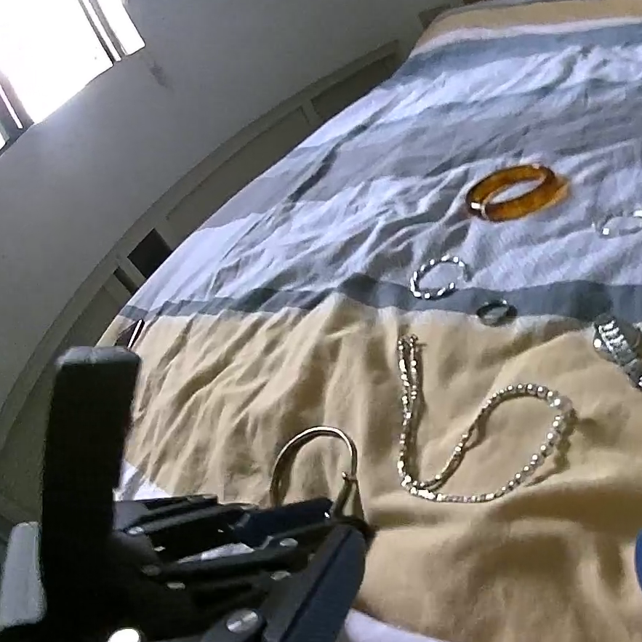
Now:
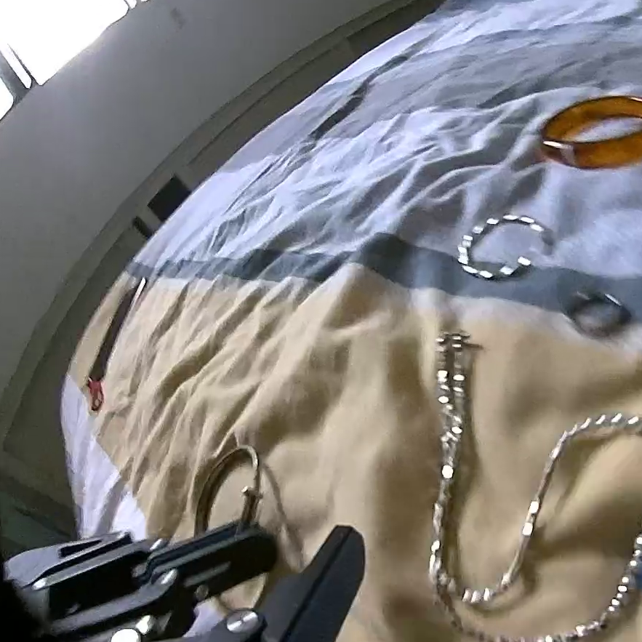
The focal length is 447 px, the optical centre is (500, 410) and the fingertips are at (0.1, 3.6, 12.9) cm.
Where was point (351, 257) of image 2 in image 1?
[334, 290]
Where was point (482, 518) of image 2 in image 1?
[427, 434]
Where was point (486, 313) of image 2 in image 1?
[427, 319]
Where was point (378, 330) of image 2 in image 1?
[357, 333]
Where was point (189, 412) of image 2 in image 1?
[209, 408]
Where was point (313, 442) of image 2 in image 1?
[316, 407]
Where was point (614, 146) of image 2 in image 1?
[515, 204]
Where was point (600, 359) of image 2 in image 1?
[495, 337]
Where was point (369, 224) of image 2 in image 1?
[345, 268]
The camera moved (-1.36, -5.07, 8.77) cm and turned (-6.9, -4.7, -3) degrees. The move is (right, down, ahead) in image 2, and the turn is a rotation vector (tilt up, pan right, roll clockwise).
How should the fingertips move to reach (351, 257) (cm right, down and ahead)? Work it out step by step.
In image 1: (334, 290)
Lens distortion: large, but it has little effect on this depth
Without the rotation = (334, 290) rotated by (6.9, 4.7, 3) degrees = (377, 226)
Disparity in y = 226 - 257 = -31 px
Pixels from centre = 226 - 410 = -184 px
Depth = (focal length * move down - pixels from centre * move ahead) / disparity = (447 * (-5.07) - (-184) * 8.77) / (-31) = (-2266.29 - (-1613.68)) / (-31) = -652.61 / (-31) = 21.1 cm
Right of the camera ~ -7.6 cm
Down from the camera ~ -7.8 cm
Offset = (right, down, depth) - fingertips = (-7.6, -7.8, 21.1) - (0.1, 3.6, 12.9) = (-7.7, -11.4, 8.2) cm
Between the fingers? no
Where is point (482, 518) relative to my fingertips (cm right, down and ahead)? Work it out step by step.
In image 1: (427, 434)
Lens distortion: small
Without the rotation = (427, 434) rotated by (6.9, 4.7, 3) degrees = (464, 377)
Disparity in y = 377 - 518 = -141 px
Pixels from centre = 377 - 410 = -33 px
Depth = (focal length * move down - pixels from centre * move ahead) / disparity = (447 * (-5.07) - (-33) * 8.77) / (-141) = (-2266.29 - (-289.41)) / (-141) = -1976.88 / (-141) = 14.0 cm
Right of the camera = (x - centre x) * depth / focal length = (482 - 500) * 14.0 / 447 = -0.6 cm
Down from the camera = (y - centre y) * depth / focal length = (518 - 410) * 14.0 / 447 = 3.4 cm
Offset = (right, down, depth) - fingertips = (-0.6, 3.4, 14.0) - (0.1, 3.6, 12.9) = (-0.7, -0.2, 1.1) cm
Between the fingers? maybe
